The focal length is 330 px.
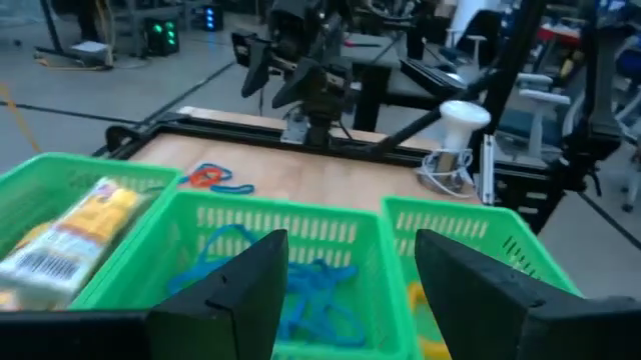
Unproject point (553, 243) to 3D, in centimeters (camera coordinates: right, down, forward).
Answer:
(134.3, 35.2, 187.4)

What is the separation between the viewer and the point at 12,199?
0.736ft

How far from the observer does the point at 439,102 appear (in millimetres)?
1057

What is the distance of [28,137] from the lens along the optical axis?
2217 millimetres

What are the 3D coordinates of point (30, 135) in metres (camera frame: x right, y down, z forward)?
(-2.062, -0.337, 2.262)

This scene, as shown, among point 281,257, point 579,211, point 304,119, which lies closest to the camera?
point 281,257

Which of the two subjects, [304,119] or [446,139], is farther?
[304,119]

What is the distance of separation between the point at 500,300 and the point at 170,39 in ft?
16.946

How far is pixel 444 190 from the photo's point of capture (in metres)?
0.657

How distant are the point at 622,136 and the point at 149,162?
95.9 cm

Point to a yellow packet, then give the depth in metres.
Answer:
(75, 232), 0.182 metres

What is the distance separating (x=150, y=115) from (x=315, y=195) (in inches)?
106.49

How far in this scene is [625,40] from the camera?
670mm

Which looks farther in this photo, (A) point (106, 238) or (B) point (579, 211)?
(B) point (579, 211)

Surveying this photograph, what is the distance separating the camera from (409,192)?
25.73 inches

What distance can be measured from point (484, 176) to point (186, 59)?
457.5 cm

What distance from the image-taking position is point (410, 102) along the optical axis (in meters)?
1.079

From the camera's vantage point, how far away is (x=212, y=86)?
355.9cm
